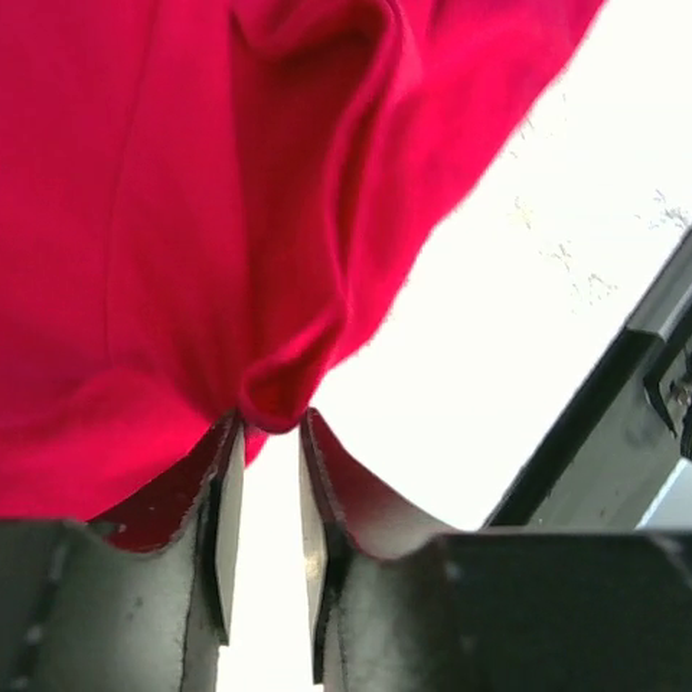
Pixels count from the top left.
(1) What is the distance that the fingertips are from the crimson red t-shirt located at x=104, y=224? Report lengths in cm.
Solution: 6.6
